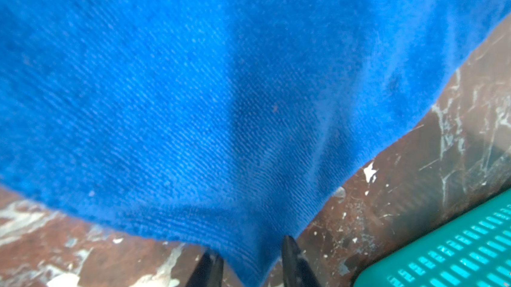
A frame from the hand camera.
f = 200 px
[request] how to center the jaws on the blue towel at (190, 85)? left or right, up or down, how much
[reply] left 19 millimeters, up 69 millimeters
[request] Is the teal basket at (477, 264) on the left or right of the gripper as seen in the photo?
[reply] right
[request] What forward distance along the tool axis separates the fingertips from the blue towel?
[reply] 5 millimeters
[request] I'd like to know the vertical offset, gripper frame, from my fingers' line to the teal basket.
[reply] down 55 millimeters
[request] how far forward along the tool axis is the teal basket relative to the finger tips
[reply] 23 millimeters
